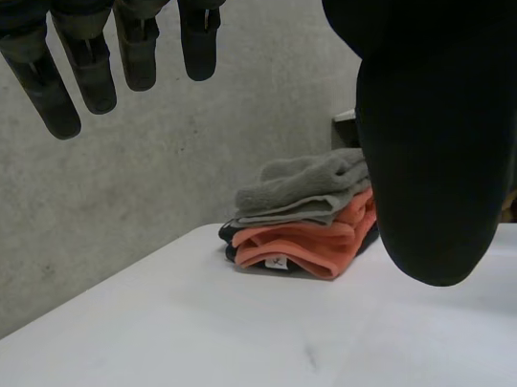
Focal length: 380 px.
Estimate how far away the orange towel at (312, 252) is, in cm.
58.3
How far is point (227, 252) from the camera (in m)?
0.713
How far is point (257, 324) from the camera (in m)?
0.493
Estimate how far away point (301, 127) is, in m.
1.476
